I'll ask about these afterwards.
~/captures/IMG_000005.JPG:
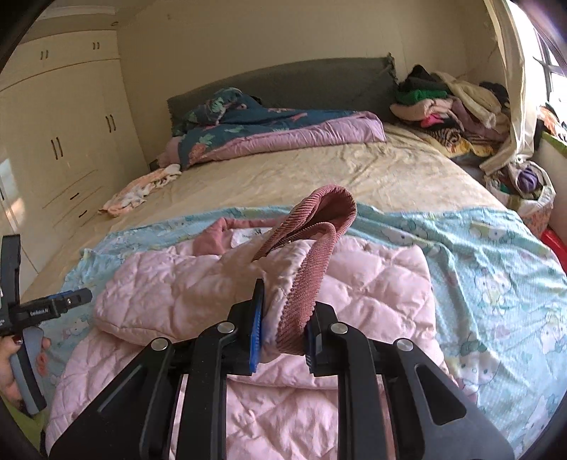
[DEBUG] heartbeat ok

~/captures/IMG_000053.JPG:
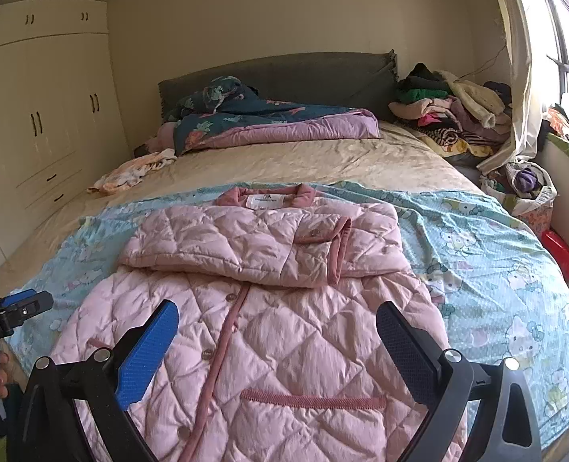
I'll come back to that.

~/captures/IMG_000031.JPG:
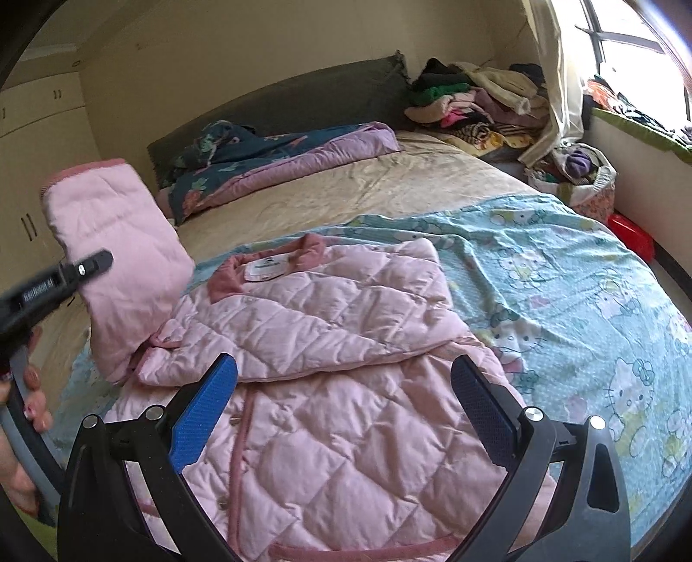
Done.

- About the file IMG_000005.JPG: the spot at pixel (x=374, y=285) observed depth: 9.3 inches
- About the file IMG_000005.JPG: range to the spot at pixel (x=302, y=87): 58.5 inches
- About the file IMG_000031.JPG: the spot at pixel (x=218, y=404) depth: 3.7 inches
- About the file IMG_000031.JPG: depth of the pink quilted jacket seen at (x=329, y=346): 10.7 inches
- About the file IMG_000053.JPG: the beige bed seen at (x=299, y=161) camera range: 36.5 inches
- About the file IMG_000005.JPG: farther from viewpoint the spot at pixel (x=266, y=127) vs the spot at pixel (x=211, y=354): the spot at pixel (x=266, y=127)
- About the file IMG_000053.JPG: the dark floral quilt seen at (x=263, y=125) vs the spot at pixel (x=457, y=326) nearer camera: the spot at pixel (x=457, y=326)
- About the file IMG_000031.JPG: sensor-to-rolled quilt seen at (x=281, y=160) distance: 44.4 inches
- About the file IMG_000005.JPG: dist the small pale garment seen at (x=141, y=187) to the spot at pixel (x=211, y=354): 47.7 inches
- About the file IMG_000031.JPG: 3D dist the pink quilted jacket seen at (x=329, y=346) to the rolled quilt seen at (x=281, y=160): 43.7 inches
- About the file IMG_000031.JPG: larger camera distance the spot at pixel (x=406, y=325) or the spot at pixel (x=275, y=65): the spot at pixel (x=275, y=65)
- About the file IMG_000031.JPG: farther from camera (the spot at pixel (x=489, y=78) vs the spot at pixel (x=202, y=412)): the spot at pixel (x=489, y=78)
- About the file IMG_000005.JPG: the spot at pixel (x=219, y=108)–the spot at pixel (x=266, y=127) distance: 15.3 inches
